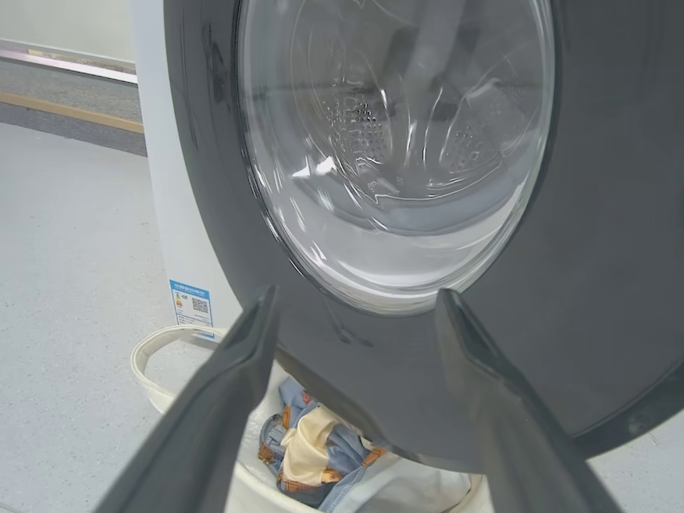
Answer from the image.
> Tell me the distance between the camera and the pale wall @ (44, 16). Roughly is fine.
1.3 meters
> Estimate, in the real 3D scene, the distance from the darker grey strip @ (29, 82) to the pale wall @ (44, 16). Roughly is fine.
0.2 meters
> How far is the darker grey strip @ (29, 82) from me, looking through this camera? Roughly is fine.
1.3 meters
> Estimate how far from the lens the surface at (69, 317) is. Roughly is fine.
0.7 meters
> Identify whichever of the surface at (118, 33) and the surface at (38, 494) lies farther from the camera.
The surface at (118, 33)
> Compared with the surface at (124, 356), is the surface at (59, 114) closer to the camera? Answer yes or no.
No
